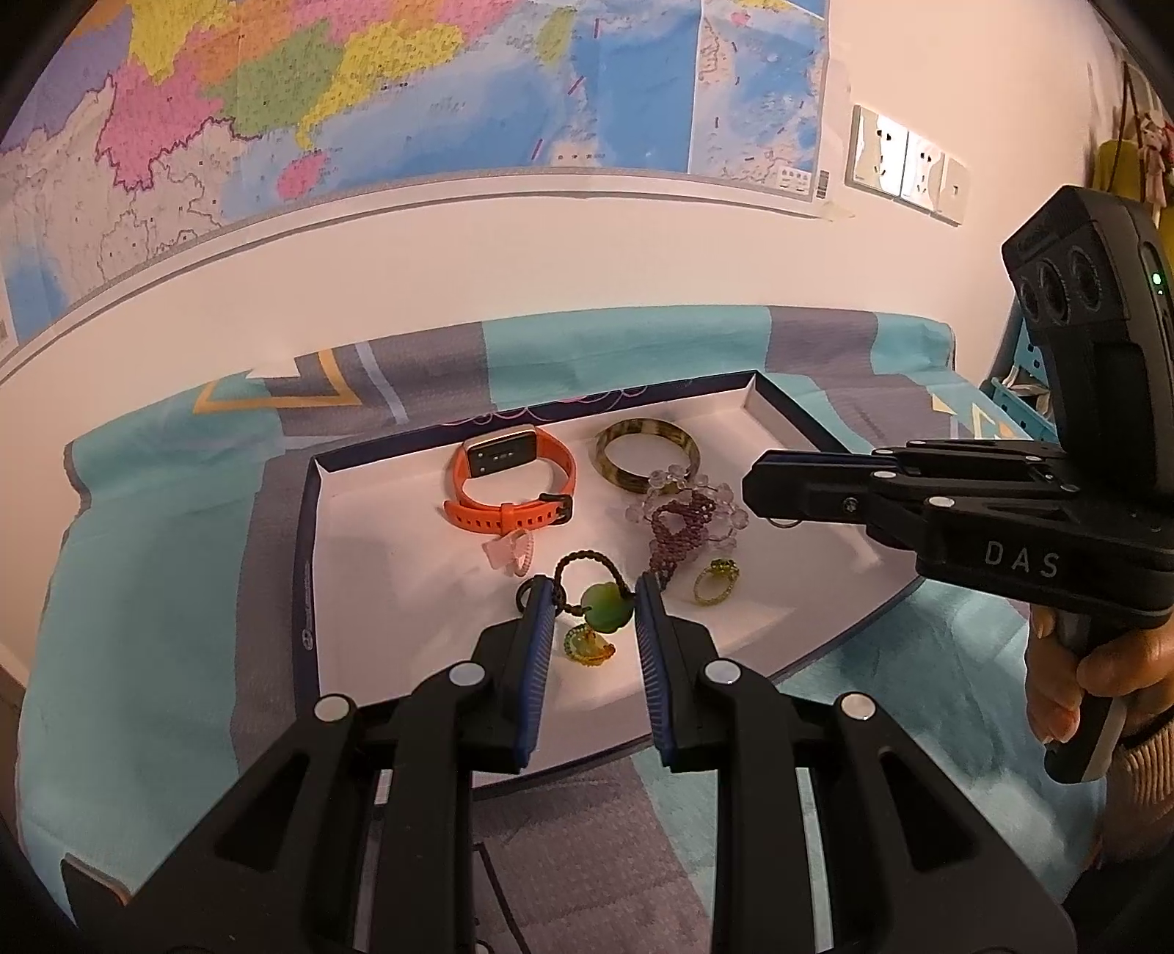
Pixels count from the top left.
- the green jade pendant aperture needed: 0.6 in
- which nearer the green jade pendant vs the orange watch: the green jade pendant
